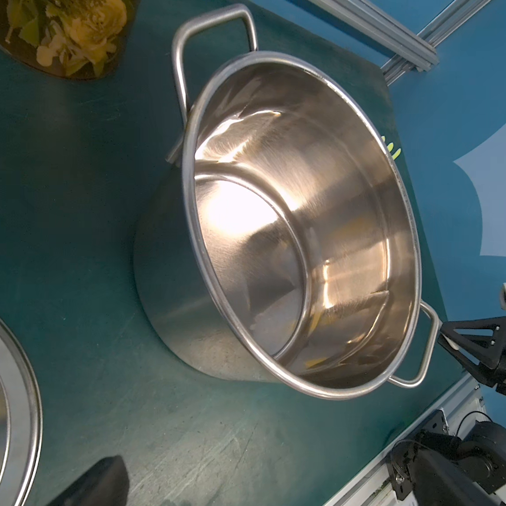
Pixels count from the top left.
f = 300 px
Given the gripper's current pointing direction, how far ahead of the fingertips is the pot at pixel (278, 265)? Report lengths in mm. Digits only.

315

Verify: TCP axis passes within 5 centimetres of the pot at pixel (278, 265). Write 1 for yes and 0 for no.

0

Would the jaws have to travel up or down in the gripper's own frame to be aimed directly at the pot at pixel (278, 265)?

down

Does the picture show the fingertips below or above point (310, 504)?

above

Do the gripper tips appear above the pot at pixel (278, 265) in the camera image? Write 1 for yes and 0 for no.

0

